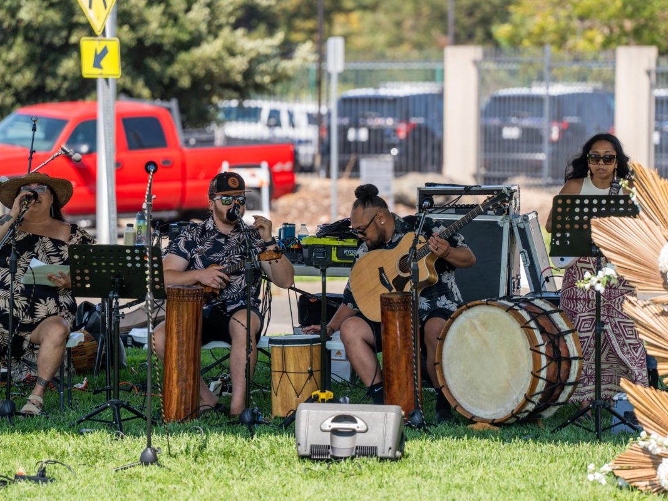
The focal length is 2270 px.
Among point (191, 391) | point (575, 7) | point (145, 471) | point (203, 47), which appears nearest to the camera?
point (145, 471)

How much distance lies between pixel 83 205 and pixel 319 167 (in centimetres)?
1760

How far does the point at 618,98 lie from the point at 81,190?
12.9m

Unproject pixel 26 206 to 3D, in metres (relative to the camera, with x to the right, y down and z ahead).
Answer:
(-1.82, -0.26, 13.43)

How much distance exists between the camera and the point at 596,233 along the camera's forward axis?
1004cm

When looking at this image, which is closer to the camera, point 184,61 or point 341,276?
point 341,276

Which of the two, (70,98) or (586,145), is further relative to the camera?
(70,98)

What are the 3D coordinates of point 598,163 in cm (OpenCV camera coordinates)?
(158, -52, 1357)

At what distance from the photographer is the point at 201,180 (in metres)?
31.1

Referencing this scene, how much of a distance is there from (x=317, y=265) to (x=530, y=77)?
88.6 feet

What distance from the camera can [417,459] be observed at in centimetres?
1125

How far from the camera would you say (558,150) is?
40.4 meters

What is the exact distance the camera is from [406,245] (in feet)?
44.8

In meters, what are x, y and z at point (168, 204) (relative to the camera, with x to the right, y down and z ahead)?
(-2.23, -0.62, 30.64)

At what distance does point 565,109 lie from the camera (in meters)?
40.2

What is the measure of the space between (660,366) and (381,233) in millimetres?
4387

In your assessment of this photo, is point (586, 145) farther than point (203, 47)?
No

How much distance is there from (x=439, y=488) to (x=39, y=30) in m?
28.6

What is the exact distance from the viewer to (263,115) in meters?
49.2

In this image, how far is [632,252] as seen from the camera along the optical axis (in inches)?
383

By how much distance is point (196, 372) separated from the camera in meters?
13.1

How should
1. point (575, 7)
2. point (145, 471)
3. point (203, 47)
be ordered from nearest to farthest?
1. point (145, 471)
2. point (203, 47)
3. point (575, 7)

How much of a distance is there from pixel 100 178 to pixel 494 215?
8978 millimetres
